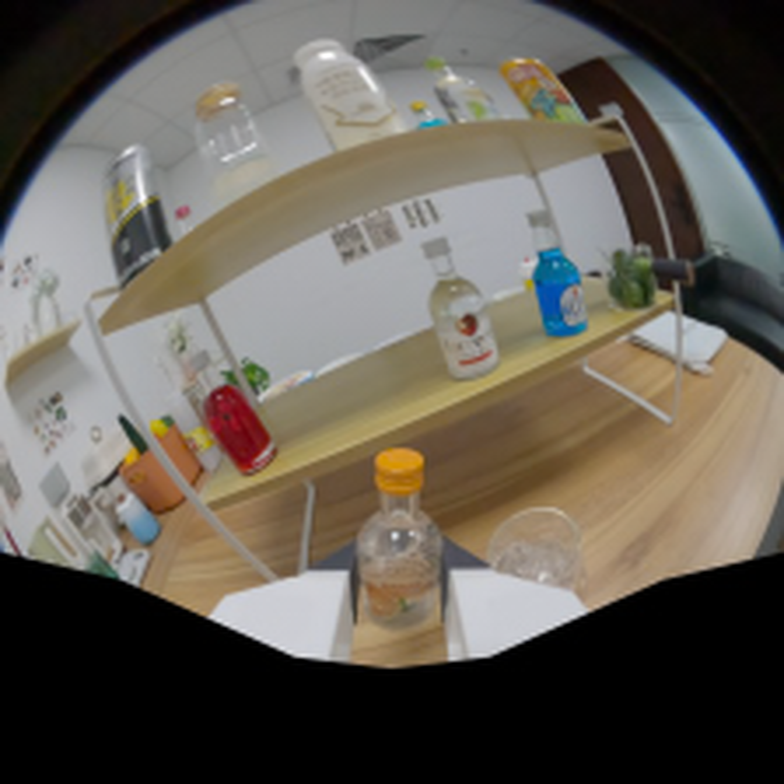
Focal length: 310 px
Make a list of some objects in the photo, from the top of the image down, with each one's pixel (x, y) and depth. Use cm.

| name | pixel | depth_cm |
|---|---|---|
| white bottle | [526, 267] | 61.1 |
| clear liquor bottle | [558, 281] | 18.9 |
| green potted plant | [631, 285] | 18.6 |
| clear liquor bottle | [460, 316] | 18.9 |
| green potted plant | [257, 376] | 132.0 |
| wooden two-tier shelf | [393, 393] | 24.2 |
| red liquor bottle | [232, 418] | 19.8 |
| white bottle | [204, 449] | 63.6 |
| clear drinking glass | [533, 544] | 19.5 |

